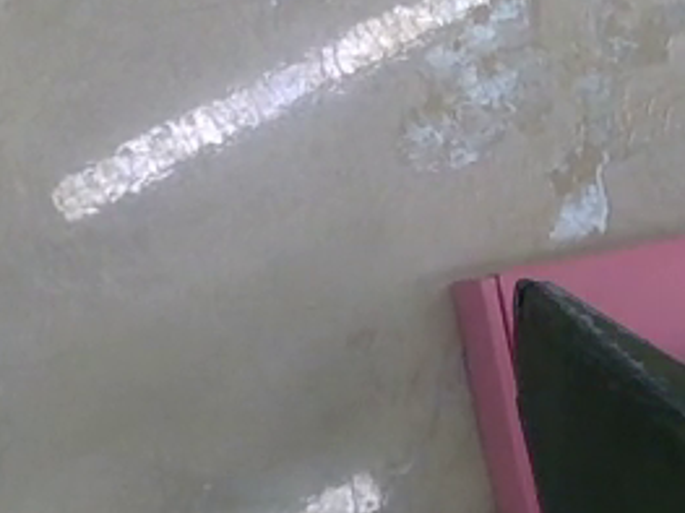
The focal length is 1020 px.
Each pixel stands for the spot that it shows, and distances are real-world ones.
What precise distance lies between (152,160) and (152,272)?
3.4 cm

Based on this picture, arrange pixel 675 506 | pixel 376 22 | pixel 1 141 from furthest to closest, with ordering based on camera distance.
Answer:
pixel 376 22 > pixel 1 141 > pixel 675 506

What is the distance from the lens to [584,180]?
0.337 meters

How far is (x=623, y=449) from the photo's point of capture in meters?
0.106

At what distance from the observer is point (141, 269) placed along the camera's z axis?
0.302 m

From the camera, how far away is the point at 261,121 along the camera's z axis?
313 millimetres

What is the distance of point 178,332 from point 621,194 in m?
0.151

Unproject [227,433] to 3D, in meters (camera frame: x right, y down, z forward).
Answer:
(-0.034, 0.051, 0.304)

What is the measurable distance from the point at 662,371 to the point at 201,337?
20.9 cm

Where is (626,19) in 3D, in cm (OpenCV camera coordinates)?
(9.7, -8.1, 34.6)

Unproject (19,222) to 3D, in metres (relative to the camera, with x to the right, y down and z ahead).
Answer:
(-0.095, -0.010, 0.294)

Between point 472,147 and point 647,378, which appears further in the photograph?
point 472,147

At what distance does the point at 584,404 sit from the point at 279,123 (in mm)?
210

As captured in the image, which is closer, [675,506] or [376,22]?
[675,506]

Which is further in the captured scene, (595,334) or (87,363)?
(87,363)

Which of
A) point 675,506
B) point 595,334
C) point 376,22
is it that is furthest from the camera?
point 376,22

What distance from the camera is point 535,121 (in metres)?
0.335

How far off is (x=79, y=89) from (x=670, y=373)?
231 millimetres

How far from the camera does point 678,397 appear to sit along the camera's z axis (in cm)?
10.1

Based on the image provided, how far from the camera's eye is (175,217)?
30.5cm

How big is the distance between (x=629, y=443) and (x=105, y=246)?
0.721ft

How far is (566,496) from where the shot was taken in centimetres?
12.6

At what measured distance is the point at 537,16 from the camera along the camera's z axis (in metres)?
0.338
